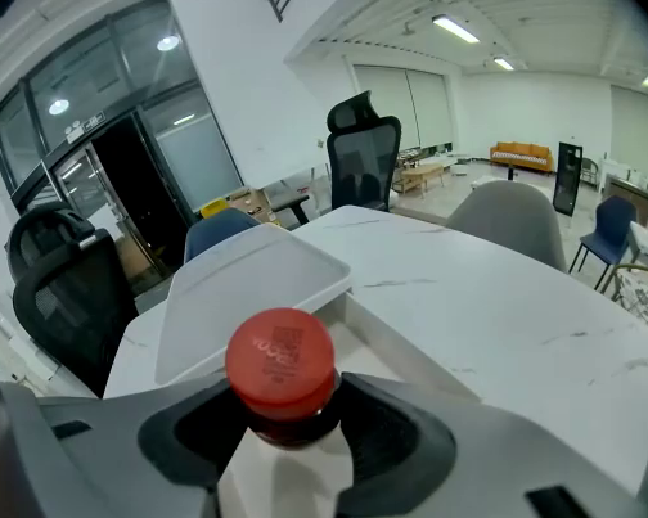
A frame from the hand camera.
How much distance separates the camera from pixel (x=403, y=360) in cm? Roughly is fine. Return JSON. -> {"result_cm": 13}
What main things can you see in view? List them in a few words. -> Red-capped object, gripper, white box, lid, table, chairs, sofa, door
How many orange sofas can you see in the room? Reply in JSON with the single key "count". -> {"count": 1}
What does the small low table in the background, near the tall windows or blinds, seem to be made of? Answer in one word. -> Wood
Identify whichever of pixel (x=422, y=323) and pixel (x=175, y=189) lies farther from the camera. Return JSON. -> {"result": "pixel (x=175, y=189)"}
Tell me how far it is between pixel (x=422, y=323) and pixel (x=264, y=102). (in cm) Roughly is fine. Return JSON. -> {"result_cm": 309}
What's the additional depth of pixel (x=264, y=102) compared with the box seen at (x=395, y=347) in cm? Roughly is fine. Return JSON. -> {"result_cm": 205}
